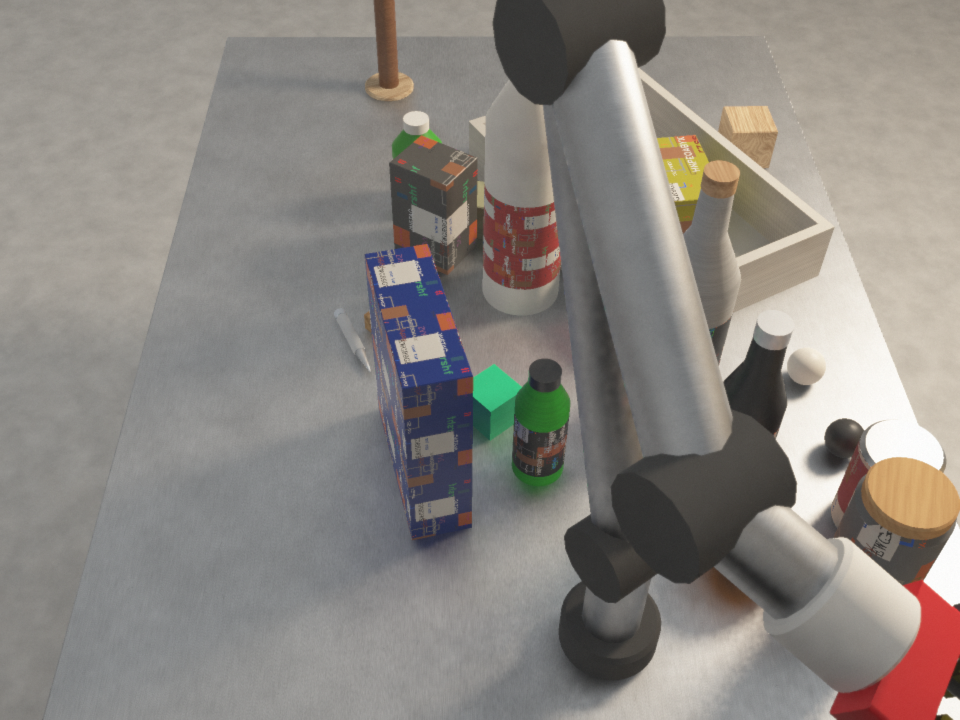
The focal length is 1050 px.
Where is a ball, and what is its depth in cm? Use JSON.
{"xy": [806, 366], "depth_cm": 109.7}
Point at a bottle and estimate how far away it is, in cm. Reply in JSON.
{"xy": [540, 425], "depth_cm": 96.2}
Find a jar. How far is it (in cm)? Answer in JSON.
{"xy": [902, 516], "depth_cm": 82.8}
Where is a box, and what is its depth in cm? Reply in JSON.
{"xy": [435, 201], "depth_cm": 116.6}
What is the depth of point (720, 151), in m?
1.300
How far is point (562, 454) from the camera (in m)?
1.012
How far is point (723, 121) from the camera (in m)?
1.381
